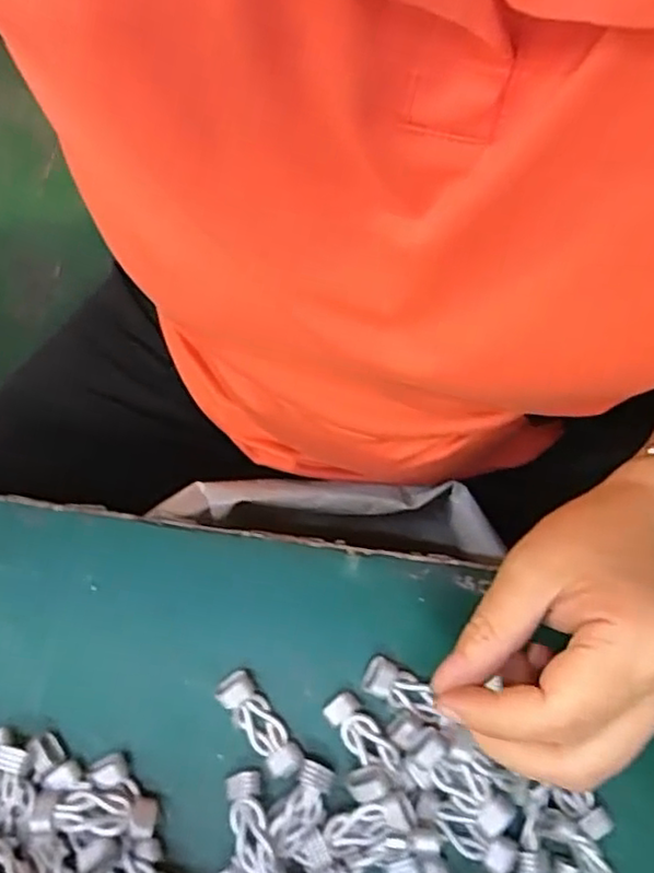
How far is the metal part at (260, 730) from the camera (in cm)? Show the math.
Endpoints: (226, 677), (296, 773)
Real size: about 5.0 cm
Size in pixels = sqrt((296 - 226)^2 + (773 - 677)^2) = 119 px
Focal length: about 670 px
Depth = focal length * real size / size in pixels = 670 * 5.0 / 119 = 28.2 cm
